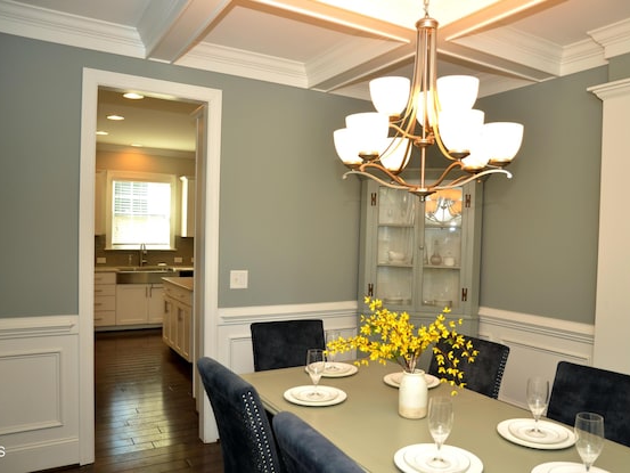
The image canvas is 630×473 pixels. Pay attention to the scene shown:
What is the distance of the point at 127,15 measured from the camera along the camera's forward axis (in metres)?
2.97

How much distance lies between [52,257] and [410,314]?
2.37 m

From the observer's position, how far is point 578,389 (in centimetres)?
212

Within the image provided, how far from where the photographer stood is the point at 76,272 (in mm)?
3136

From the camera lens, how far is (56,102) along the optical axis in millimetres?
3059

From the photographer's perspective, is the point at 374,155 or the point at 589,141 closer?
the point at 374,155

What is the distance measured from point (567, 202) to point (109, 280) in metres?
5.98

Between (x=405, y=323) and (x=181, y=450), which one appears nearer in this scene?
(x=405, y=323)

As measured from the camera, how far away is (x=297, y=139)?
12.5ft

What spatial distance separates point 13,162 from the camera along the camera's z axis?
297 centimetres

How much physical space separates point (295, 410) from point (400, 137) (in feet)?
4.05

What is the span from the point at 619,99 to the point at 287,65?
2096mm

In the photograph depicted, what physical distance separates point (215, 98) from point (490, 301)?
2386mm

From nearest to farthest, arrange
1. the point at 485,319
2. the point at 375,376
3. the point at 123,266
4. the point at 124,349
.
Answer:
the point at 375,376 < the point at 485,319 < the point at 124,349 < the point at 123,266

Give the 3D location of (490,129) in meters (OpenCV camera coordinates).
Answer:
(0.67, -0.41, 2.00)

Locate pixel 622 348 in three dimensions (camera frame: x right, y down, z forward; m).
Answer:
(1.72, 0.63, 2.90)

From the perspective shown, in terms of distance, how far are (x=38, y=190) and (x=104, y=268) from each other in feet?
16.3

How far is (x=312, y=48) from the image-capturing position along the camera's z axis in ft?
11.2

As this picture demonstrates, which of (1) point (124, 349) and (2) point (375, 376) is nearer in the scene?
(2) point (375, 376)

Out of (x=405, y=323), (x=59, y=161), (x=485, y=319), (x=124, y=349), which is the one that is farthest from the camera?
(x=124, y=349)

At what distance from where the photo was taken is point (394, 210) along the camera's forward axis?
13.1 feet

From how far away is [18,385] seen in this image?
3027mm

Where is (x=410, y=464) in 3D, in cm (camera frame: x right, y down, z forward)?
(29, 68, 156)
